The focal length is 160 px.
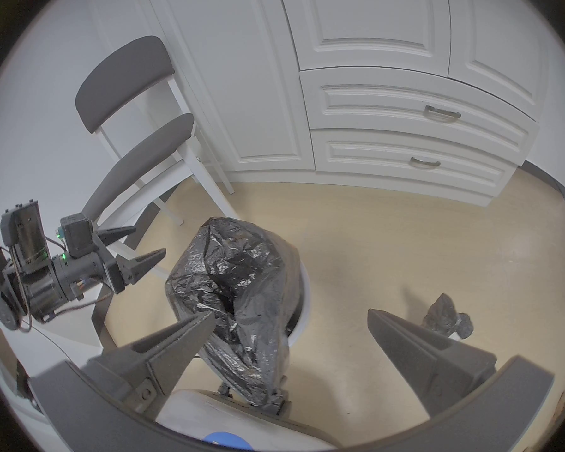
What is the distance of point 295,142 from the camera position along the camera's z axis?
1.830 feet

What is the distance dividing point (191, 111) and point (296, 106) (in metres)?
0.436

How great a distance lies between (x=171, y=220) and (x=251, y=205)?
52.9 centimetres

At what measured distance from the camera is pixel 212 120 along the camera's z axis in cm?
56.3

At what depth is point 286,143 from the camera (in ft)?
1.891

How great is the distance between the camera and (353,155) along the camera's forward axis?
52.2 cm

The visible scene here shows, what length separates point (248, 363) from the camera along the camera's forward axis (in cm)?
18.2

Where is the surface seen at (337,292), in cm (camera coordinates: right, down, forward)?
(16.1, 19.2, 44.1)

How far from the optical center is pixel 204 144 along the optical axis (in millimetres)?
600

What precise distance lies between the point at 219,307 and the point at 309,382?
1.048 ft

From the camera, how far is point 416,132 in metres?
0.357

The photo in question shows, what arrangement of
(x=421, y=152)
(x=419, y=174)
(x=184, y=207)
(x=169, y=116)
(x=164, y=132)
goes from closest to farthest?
(x=164, y=132) → (x=421, y=152) → (x=419, y=174) → (x=169, y=116) → (x=184, y=207)

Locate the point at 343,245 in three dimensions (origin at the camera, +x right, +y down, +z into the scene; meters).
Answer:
(0.201, 0.064, 0.518)

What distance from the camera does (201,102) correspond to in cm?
50.2

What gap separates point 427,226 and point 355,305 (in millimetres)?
387

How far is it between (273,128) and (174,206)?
2.585ft

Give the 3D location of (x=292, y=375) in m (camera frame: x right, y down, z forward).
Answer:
(0.025, 0.397, 0.338)

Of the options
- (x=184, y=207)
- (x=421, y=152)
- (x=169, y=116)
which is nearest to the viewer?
(x=421, y=152)

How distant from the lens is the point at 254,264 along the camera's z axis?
33.0 centimetres

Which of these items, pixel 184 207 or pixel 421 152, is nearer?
pixel 421 152

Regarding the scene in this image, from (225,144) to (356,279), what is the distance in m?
0.727

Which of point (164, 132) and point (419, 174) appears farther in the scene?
point (419, 174)

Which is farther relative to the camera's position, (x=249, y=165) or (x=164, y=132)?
(x=249, y=165)
